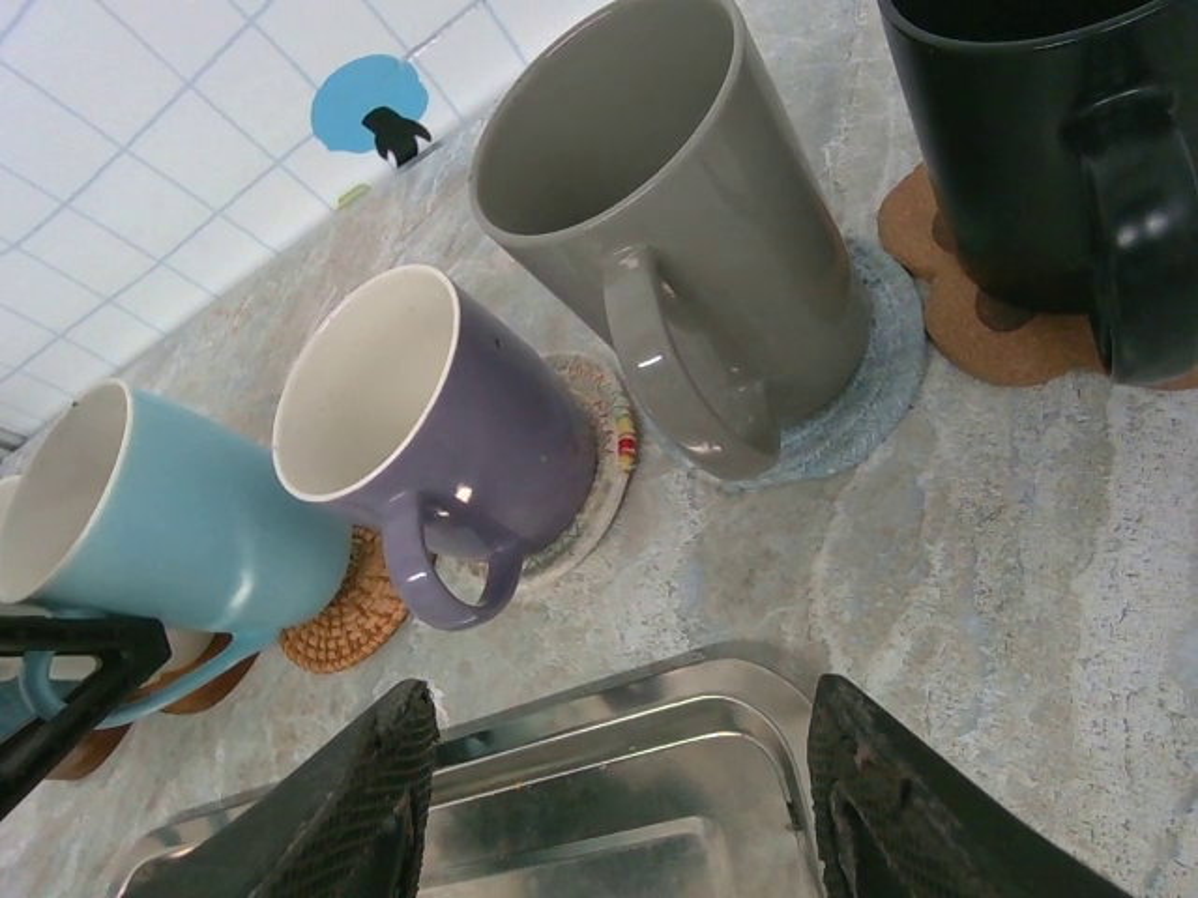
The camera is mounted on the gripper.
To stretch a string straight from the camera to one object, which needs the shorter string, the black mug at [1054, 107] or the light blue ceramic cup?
the black mug
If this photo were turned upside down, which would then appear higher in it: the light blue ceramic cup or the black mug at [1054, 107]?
the light blue ceramic cup
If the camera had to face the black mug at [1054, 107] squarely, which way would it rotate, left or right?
right
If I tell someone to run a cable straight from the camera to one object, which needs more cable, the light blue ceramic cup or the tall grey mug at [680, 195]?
the light blue ceramic cup
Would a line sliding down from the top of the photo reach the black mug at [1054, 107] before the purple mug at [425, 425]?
yes
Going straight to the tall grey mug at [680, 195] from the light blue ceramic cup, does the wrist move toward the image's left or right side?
right
